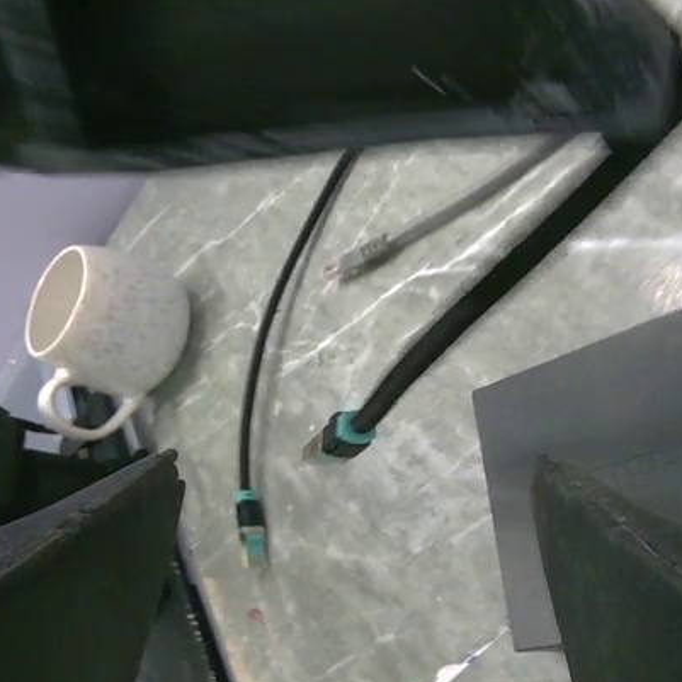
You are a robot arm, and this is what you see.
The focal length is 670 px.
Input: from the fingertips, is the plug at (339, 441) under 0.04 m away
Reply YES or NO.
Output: NO
